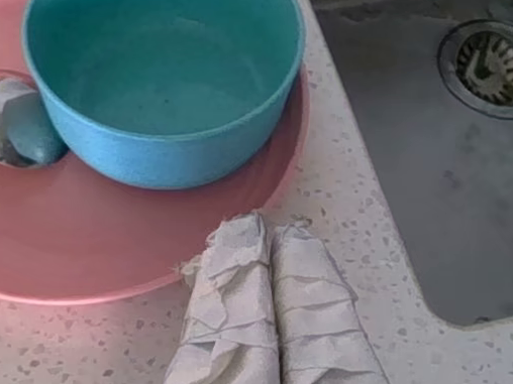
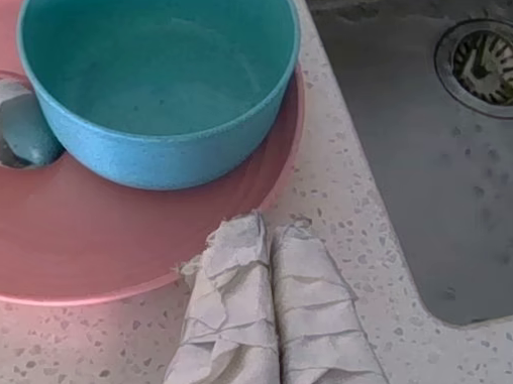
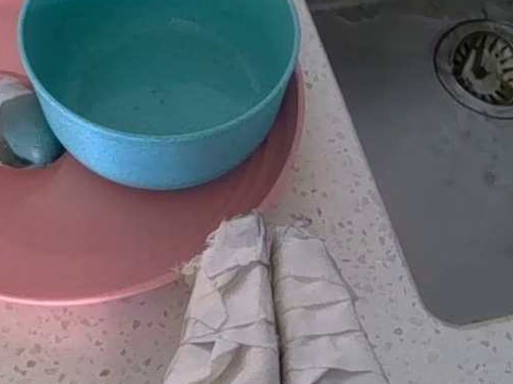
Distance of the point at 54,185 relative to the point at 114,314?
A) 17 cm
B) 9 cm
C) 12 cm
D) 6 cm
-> D) 6 cm
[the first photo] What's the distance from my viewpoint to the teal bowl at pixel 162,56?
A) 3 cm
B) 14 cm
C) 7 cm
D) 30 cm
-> D) 30 cm
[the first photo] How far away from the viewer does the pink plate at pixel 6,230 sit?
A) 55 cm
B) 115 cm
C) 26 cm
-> C) 26 cm
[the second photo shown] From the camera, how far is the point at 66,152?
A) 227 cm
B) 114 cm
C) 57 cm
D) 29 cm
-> D) 29 cm
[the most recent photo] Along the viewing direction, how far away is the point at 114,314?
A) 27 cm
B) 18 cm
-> A) 27 cm
